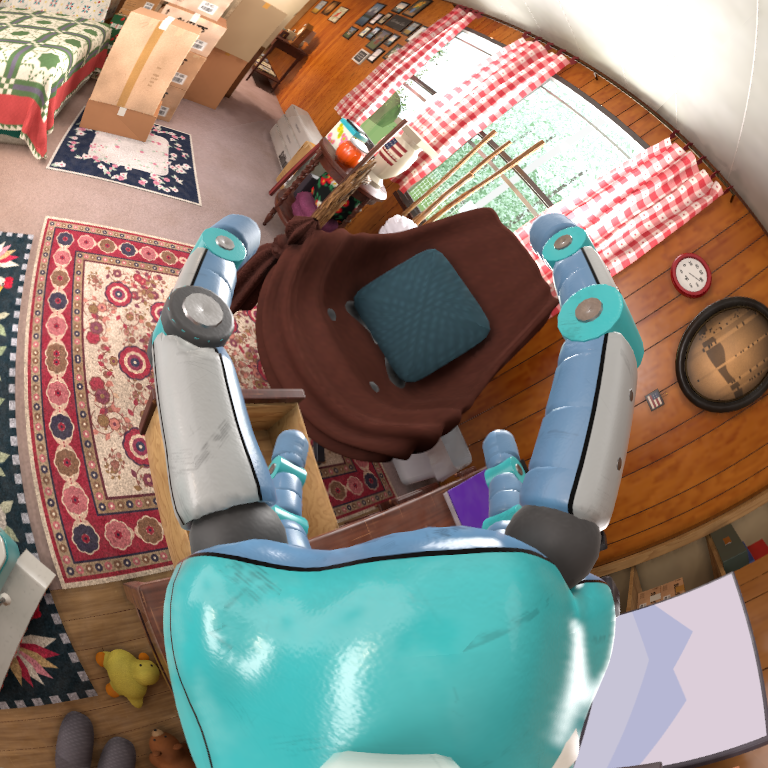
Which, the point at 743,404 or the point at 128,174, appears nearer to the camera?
the point at 743,404

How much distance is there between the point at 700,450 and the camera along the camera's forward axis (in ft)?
3.55

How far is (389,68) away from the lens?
7.186ft

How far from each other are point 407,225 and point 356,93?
1967 mm

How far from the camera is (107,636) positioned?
0.56m

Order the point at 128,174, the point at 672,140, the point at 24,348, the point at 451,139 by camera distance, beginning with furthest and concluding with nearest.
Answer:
1. the point at 451,139
2. the point at 128,174
3. the point at 672,140
4. the point at 24,348

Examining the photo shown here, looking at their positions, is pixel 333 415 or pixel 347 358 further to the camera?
pixel 347 358

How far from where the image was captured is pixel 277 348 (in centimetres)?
100.7

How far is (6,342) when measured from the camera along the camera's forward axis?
651mm

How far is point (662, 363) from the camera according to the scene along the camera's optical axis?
122.1 centimetres

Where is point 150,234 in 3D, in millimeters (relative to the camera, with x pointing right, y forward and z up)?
(-1121, 1301, 718)

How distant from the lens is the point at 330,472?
1458mm

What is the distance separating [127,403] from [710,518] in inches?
94.68

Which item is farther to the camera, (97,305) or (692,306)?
(692,306)

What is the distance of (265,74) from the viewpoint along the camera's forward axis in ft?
10.90

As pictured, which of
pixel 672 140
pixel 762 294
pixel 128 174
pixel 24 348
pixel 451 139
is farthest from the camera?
pixel 451 139

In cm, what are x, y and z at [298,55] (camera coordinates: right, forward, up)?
(-117.9, 317.2, 453.1)

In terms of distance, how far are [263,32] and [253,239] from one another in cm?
344.8

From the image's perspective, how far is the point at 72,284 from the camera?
91.8cm

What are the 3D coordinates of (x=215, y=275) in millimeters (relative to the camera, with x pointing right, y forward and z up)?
(-37, 68, 24)

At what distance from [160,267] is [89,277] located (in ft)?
1.14

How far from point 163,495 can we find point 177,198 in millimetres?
1855

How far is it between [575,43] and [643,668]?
2.80 meters
